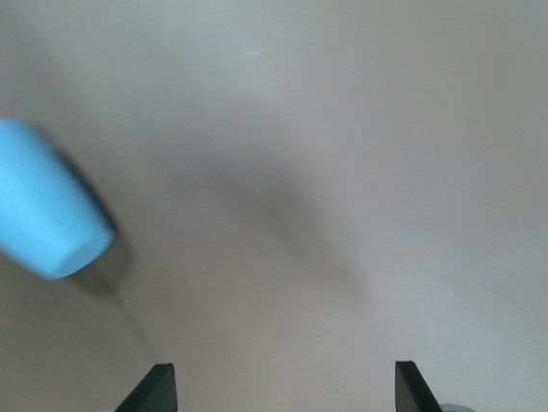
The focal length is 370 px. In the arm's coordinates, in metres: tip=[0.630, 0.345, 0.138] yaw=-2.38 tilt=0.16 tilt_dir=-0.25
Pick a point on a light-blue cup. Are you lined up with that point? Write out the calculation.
Light-blue cup: pixel (56, 230)
Where the gripper would land: (310, 309)
Error right in the image ≈ -0.175 m
Error up in the image ≈ 0.064 m
Image right, in the arm's axes = (cos(yaw), sin(yaw)) = (cos(-2.38), sin(-2.38)) = (-0.724, -0.690)
Image up, in the arm's axes = (-sin(yaw), cos(yaw)) = (0.690, -0.724)
Move = error right × image right + error up × image up = -0.175 × (-0.724, -0.690) + 0.064 × (0.690, -0.724) = (0.171, 0.074) m
Goal = tip + move = (0.630, 0.345) + (0.171, 0.074) = (0.801, 0.419) m
Distance to move = √(0.171² + 0.074²) = 0.186 m
Lined up (within 0.02 m)? 0.186 ≥ 0.02, so no
